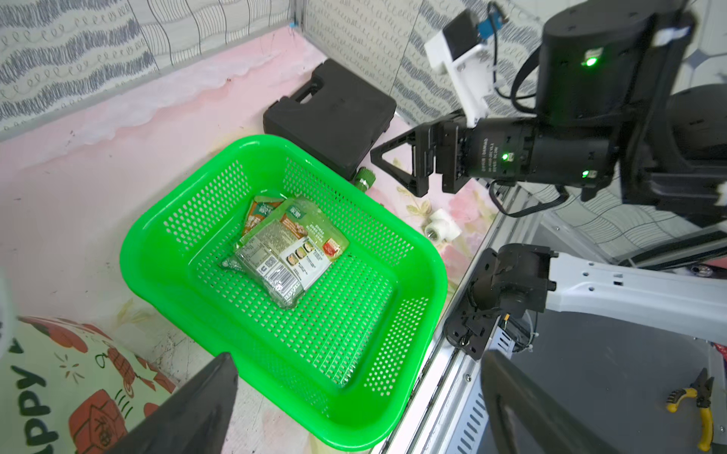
| front-most of the white pipe fitting at pixel 441,228, the condiment packets at pixel 283,255 | The condiment packets |
| camera proximity the surface at 626,115 vs the surface at 420,398 | The surface at 626,115 |
| Euclidean distance the condiment packets at pixel 283,255 to the white pipe fitting at pixel 441,228 | 29.0 cm |
| the surface at 655,135 depth (from camera) | 17.4 cm |
| camera range to the surface at 254,80 | 57.7 cm |
| lens-to-surface at 345,311 distance | 41.0 cm |
